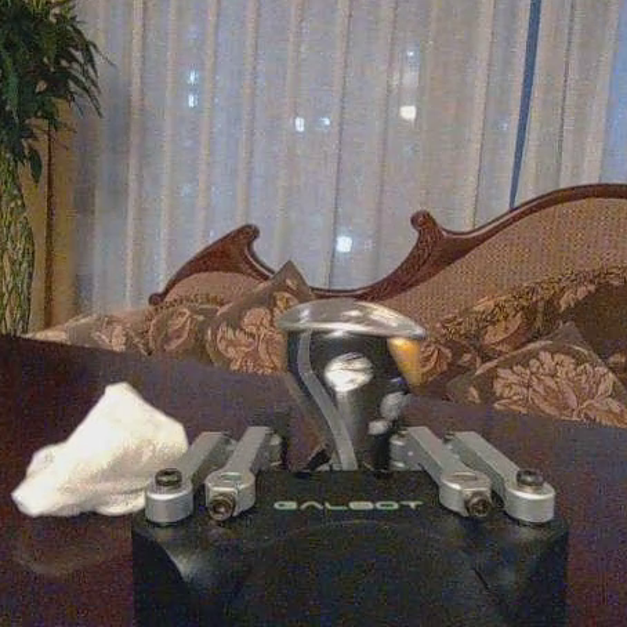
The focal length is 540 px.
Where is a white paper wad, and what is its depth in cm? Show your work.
Location: (100, 452)
Opposite edges: (60, 516), (148, 404)
Apparent size = √((148 - 60)² + (516 - 404)²) = 142 px
Real size ≈ 6.9 cm
Depth = focal length · real size / apparent size = 540 · 6.9 / 142 = 26.2 cm
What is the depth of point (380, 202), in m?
2.262
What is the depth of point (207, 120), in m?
2.419
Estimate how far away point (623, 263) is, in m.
1.403
